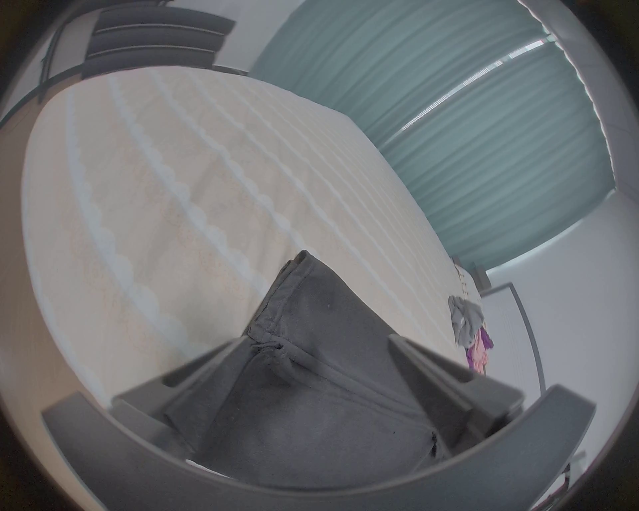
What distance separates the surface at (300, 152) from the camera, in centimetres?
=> 30.2 centimetres
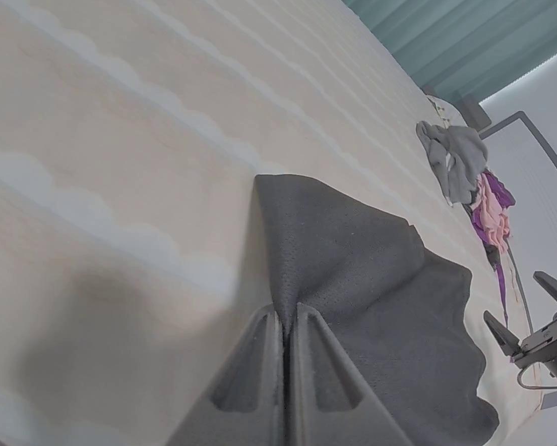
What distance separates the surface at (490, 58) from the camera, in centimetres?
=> 115.2 centimetres
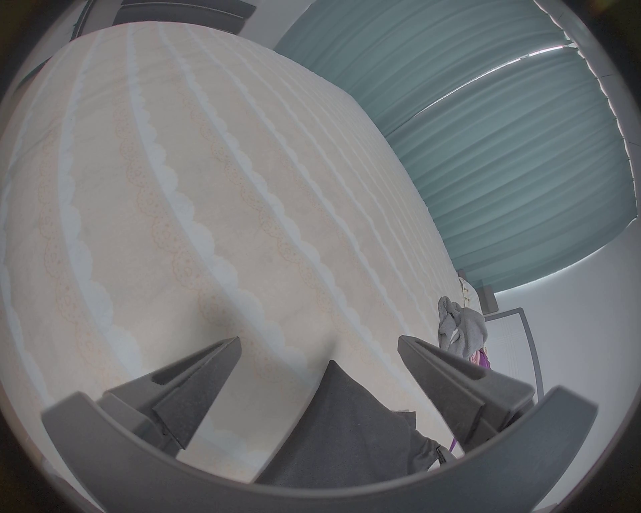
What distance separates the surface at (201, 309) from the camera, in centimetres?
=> 9.2 centimetres
